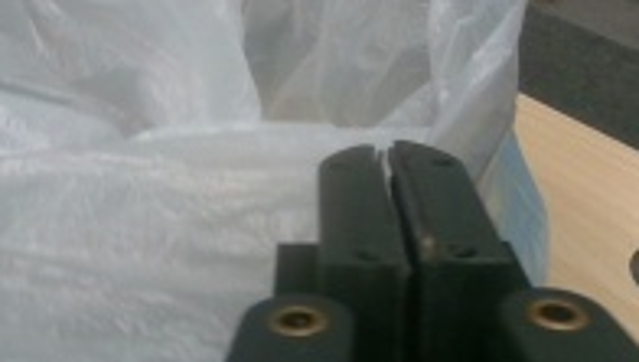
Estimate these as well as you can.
[INFO] depth diff pixel <210, 184> - pixel <409, 327>: 6.9 centimeters
[INFO] pixel <366, 308> distance from lens: 7.9 centimeters
[INFO] pixel <604, 83> depth estimate: 158.4 centimeters
[INFO] pixel <529, 63> distance from lens: 164.2 centimeters
[INFO] which farther pixel <174, 288> or pixel <402, 242>: Pixel <174, 288>
[INFO] real distance pixel <366, 308> to pixel <174, 288>: 7.8 centimeters
